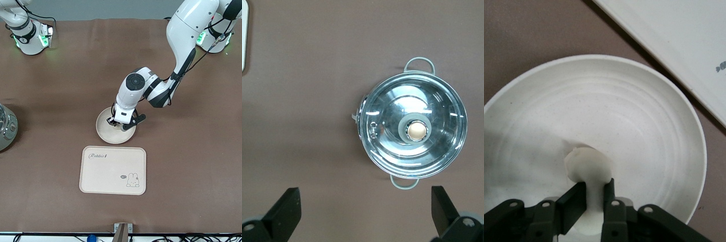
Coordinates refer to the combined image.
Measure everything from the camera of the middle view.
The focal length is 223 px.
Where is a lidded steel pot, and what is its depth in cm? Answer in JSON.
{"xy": [414, 129], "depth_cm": 44.6}
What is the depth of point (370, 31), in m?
0.609
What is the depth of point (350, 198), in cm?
64.9
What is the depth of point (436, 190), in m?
0.141
